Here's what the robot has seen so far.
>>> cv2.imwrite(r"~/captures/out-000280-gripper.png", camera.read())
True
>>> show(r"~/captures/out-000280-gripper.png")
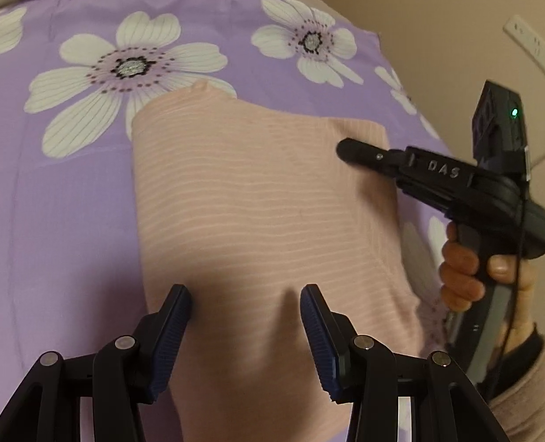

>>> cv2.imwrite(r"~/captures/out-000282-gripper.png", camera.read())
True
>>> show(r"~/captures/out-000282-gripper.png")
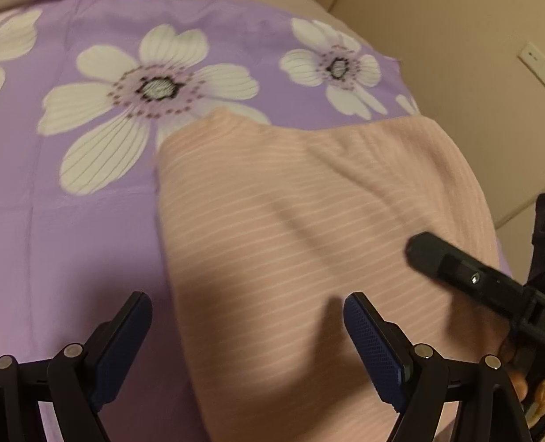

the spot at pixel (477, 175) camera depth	29.2 in
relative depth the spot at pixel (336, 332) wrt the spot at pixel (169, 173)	-1.8 in
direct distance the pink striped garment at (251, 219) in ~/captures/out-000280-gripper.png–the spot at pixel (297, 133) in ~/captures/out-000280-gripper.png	3.9 in
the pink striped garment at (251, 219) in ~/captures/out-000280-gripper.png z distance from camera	6.0 in
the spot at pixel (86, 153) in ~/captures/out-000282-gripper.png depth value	6.6 in
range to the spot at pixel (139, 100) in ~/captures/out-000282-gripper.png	8.7 in
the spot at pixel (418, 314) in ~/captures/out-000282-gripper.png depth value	4.9 in
